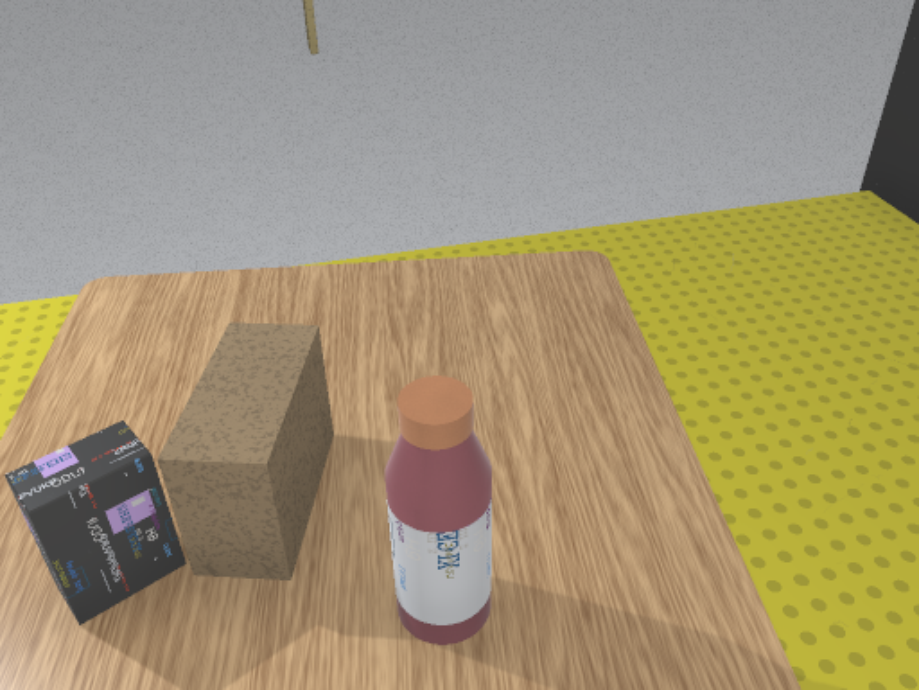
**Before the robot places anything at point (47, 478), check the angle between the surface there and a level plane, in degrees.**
0

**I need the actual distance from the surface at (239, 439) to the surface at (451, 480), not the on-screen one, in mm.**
111

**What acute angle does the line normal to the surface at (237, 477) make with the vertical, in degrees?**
90

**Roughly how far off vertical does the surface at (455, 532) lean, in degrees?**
0

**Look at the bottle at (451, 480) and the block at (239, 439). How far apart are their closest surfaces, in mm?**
55

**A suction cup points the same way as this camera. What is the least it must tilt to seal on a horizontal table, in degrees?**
54

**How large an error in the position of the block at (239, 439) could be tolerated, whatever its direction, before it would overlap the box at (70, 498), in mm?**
5

